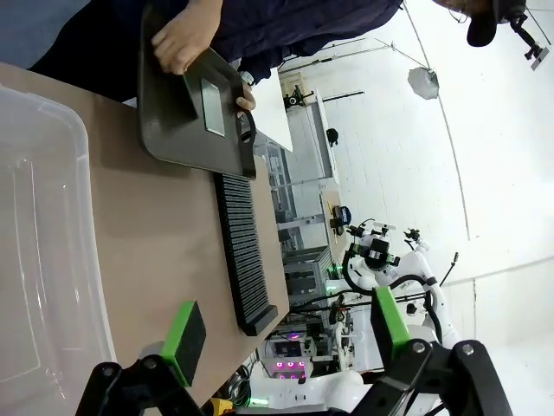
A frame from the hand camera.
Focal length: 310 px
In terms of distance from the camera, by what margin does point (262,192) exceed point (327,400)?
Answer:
around 9.6 inches
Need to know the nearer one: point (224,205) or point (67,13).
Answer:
point (224,205)
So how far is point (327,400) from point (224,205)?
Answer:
around 26.7 inches
